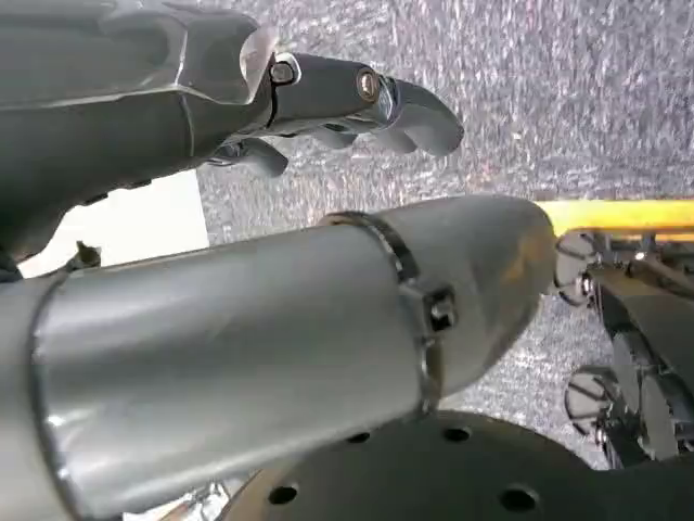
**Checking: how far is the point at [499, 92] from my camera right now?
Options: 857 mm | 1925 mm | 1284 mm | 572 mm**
572 mm

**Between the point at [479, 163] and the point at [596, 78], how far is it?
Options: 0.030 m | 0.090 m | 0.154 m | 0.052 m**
0.154 m

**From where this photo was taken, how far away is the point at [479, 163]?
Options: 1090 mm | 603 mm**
603 mm

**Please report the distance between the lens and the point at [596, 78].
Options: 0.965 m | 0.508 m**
0.508 m

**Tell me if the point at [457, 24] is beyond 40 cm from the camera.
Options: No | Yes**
Yes

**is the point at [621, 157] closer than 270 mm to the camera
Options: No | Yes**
No

